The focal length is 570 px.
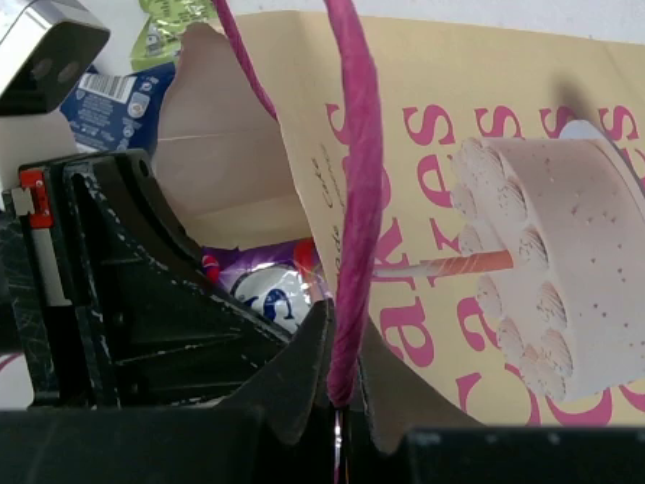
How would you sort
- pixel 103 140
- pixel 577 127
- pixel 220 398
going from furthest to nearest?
pixel 103 140 > pixel 577 127 > pixel 220 398

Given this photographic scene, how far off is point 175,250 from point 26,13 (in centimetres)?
9.8

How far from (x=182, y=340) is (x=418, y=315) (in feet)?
0.31

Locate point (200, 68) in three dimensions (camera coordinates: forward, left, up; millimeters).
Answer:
(226, 48, 68)

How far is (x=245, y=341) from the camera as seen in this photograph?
22.5cm

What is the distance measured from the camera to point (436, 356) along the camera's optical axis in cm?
18.7

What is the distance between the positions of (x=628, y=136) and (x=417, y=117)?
0.13 meters

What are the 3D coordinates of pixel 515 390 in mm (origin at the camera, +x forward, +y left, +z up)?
(195, -67, -52)

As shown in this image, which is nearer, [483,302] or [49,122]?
[483,302]

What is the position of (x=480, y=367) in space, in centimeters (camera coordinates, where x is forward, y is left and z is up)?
(19.3, -5.4, -4.3)

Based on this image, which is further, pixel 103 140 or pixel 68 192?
pixel 103 140

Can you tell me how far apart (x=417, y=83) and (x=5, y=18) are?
0.14 m

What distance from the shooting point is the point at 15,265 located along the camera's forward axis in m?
0.20

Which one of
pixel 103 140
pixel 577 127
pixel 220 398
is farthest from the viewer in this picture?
pixel 103 140

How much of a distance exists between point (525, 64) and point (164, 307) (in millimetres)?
188

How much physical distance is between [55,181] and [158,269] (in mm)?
46

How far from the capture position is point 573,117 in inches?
10.06

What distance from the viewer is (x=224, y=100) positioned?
23.5 cm

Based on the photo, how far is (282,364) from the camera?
0.323ft

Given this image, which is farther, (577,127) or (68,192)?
(577,127)

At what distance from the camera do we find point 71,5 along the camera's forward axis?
0.21 meters

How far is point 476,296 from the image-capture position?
202mm

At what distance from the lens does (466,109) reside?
22.8 centimetres
